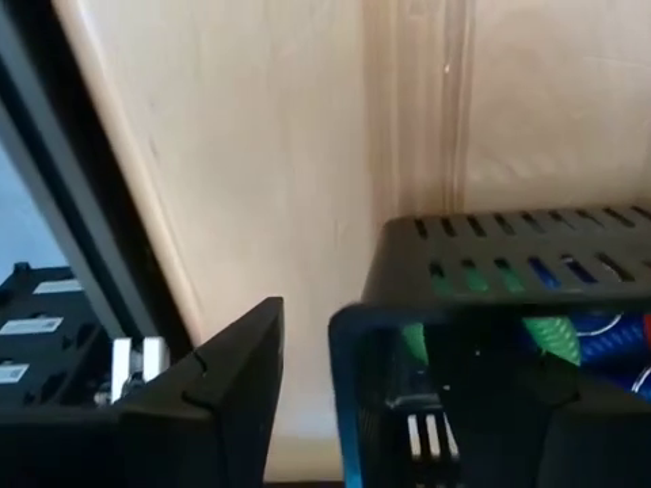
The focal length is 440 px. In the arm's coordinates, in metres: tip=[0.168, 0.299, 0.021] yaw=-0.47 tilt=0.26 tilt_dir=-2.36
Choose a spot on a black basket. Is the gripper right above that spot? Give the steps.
Black basket: pixel (610, 251)
Going straight down, the gripper lands at: (360, 317)
Gap right in the picture ≈ 0.052 m
Gap up in the picture ≈ 0.023 m
Picture right, in the arm's axes = (cos(yaw), sin(yaw)) = (cos(-0.47), sin(-0.47)) = (0.892, -0.453)
Picture up, in the arm's axes = (-sin(yaw), cos(yaw)) = (0.453, 0.892)
Move = gap right × picture right + gap up × picture up = 0.052 × (0.892, -0.453) + 0.023 × (0.453, 0.892) = (0.057, -0.003) m
New position = tip + move = (0.168, 0.299) + (0.057, -0.003) = (0.225, 0.296) m
Length of the move = √(0.057² + (-0.003)²) = 0.057 m
Lined up (within 0.02 m)? 0.057 ≥ 0.02, so no
